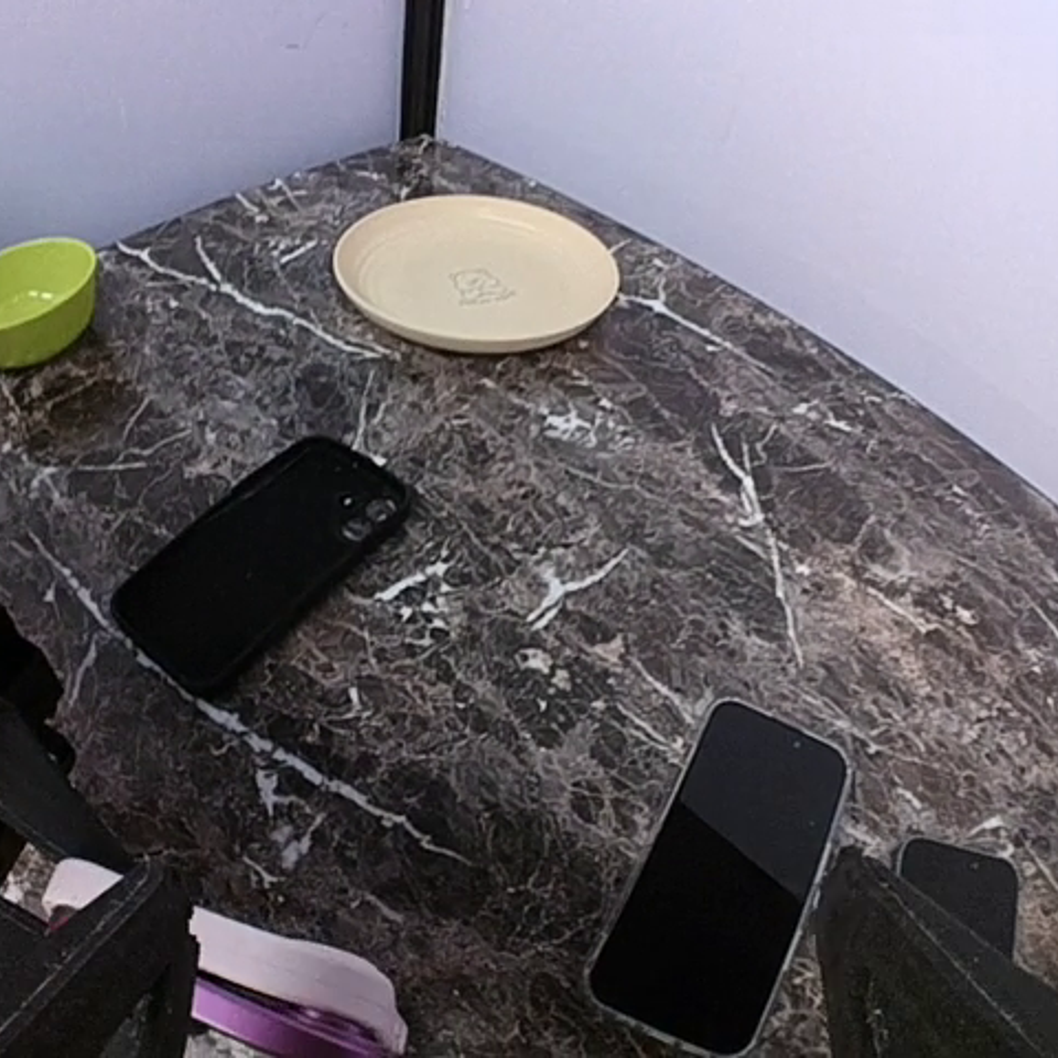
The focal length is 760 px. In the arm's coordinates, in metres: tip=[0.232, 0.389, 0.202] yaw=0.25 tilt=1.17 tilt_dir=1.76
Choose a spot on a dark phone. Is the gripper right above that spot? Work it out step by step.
Dark phone: pixel (970, 882)
Spot straight below the gripper: (446, 1017)
Offset right in the image ≈ 0.231 m
Offset up in the image ≈ 0.036 m
Image right, in the arm's axes = (cos(yaw), sin(yaw)) = (cos(0.25), sin(0.25)) = (0.969, 0.247)
Image up, in the arm's axes = (-sin(yaw), cos(yaw)) = (-0.247, 0.969)
Move = offset right * image right + offset up * image up = 0.231 * (0.969, 0.247) + 0.036 * (-0.247, 0.969) = (0.215, 0.092) m
Target = tip + move = (0.232, 0.389) + (0.215, 0.092) = (0.447, 0.481) m
Length of the move = sqrt(0.215^2 + 0.092^2) = 0.234 m
Lined up (within 0.02 m)? 0.234 >= 0.02, so no
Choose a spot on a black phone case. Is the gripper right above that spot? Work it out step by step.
Black phone case: pixel (285, 463)
Spot straight below the gripper: (446, 1017)
Offset right in the image ≈ -0.098 m
Offset up in the image ≈ 0.263 m
Image right, in the arm's axes = (cos(yaw), sin(yaw)) = (cos(0.25), sin(0.25)) = (0.969, 0.247)
Image up, in the arm's axes = (-sin(yaw), cos(yaw)) = (-0.247, 0.969)
Move = offset right * image right + offset up * image up = -0.098 * (0.969, 0.247) + 0.263 * (-0.247, 0.969) = (-0.160, 0.231) m
Target = tip + move = (0.232, 0.389) + (-0.160, 0.231) = (0.072, 0.620) m
Length of the move = sqrt((-0.160)^2 + 0.231^2) = 0.281 m
Lined up (within 0.02 m)? 0.281 >= 0.02, so no
